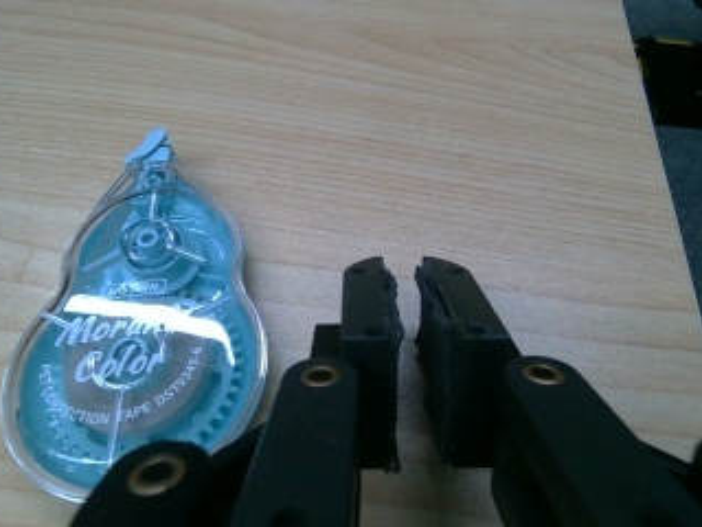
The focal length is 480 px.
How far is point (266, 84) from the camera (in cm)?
16.7
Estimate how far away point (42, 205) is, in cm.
13.7
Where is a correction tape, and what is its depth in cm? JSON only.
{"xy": [137, 367], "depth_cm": 9.4}
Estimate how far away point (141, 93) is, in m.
0.164
